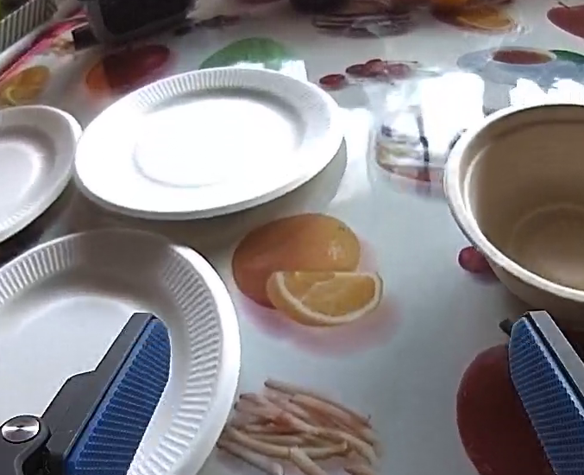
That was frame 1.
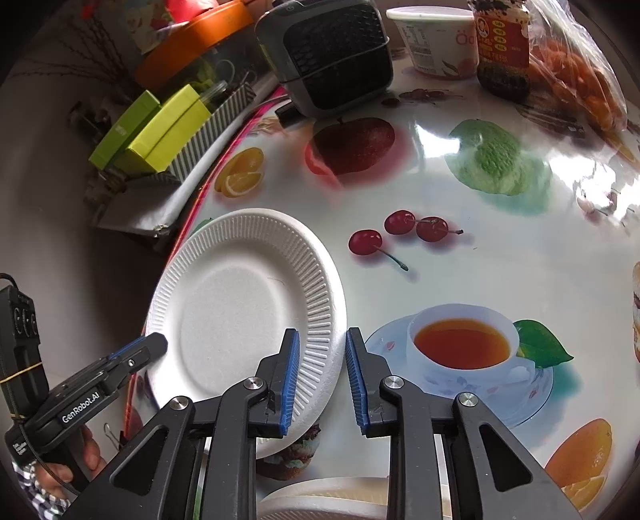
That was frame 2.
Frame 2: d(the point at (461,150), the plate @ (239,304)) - 197 millimetres.
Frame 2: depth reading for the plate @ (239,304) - 161 millimetres.
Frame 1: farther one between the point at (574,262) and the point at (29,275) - The point at (29,275).
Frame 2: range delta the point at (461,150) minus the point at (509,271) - 41 millimetres.
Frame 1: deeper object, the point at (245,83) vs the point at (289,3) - The point at (289,3).
